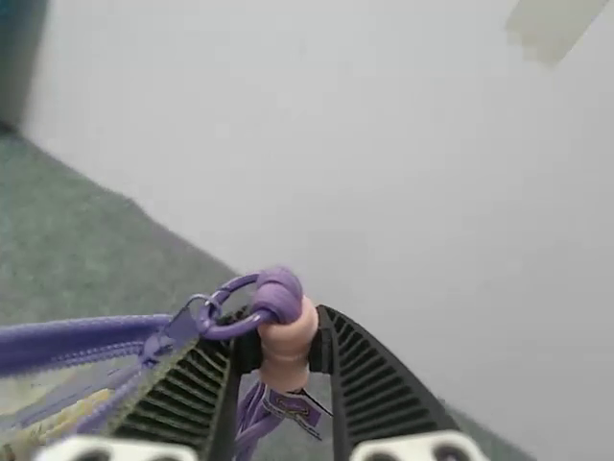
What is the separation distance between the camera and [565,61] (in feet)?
1.302

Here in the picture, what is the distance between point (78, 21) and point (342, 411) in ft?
1.876

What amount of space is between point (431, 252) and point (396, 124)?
0.139m

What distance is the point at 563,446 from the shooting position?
486 mm

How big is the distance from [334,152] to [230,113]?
0.124 meters

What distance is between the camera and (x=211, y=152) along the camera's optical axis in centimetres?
49.7

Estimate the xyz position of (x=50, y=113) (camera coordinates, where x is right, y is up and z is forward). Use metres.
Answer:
(-0.331, 0.146, 0.540)

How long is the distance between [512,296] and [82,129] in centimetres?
53.7

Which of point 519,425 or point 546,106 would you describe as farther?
point 519,425

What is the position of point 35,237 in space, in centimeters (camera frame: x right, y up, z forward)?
(-26.6, -0.6, 41.2)

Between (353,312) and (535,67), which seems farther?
(353,312)

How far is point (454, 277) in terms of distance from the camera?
1.527 ft

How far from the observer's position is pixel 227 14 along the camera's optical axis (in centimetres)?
45.4

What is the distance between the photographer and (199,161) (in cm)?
50.4

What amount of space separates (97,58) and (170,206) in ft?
0.619

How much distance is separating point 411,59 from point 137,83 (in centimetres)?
30.8

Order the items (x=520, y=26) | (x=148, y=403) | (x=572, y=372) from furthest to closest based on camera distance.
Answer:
(x=572, y=372) → (x=520, y=26) → (x=148, y=403)

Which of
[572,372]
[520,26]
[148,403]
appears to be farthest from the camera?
[572,372]

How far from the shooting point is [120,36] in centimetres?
49.2

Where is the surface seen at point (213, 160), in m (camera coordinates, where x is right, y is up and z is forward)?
(-0.118, 0.081, 0.499)

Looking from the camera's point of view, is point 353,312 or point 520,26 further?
point 353,312

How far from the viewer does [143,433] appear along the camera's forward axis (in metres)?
0.074

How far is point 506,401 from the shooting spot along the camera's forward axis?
486 millimetres
